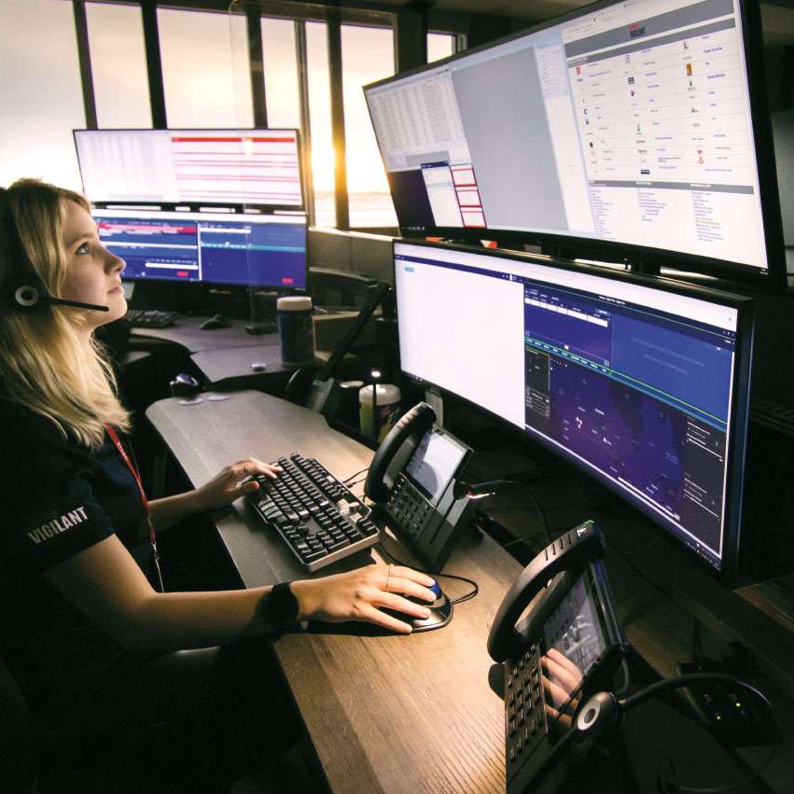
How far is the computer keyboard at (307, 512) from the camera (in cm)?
132.5
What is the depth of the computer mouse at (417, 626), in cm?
105.0
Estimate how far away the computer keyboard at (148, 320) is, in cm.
317.7
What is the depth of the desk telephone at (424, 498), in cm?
126.3
